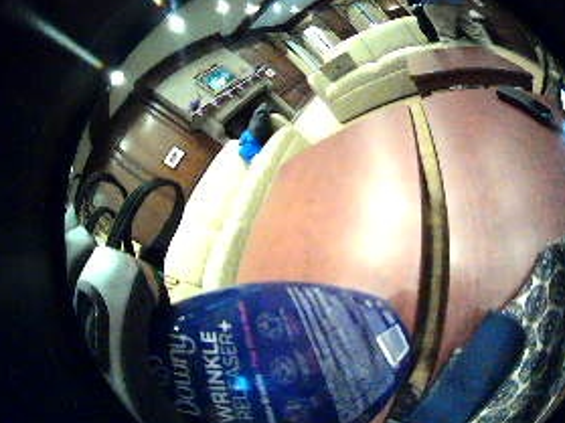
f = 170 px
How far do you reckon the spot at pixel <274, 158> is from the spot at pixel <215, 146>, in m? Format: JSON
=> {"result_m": 1.285}
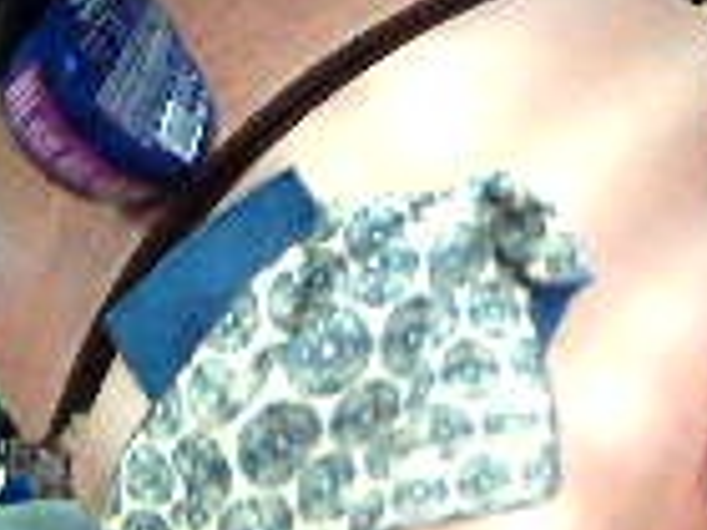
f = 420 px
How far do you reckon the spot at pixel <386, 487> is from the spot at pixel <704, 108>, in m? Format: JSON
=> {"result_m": 0.424}
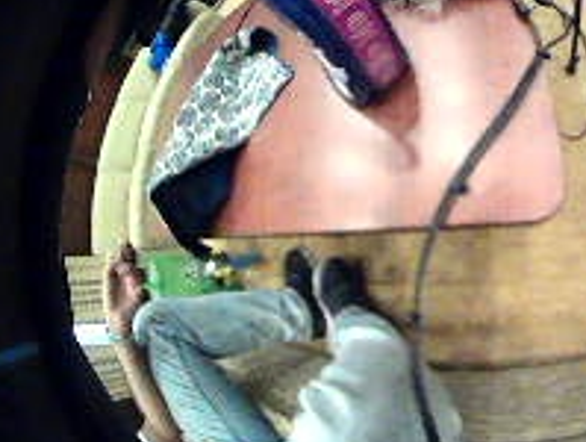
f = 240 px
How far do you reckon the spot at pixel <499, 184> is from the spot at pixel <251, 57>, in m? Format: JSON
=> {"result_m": 0.446}
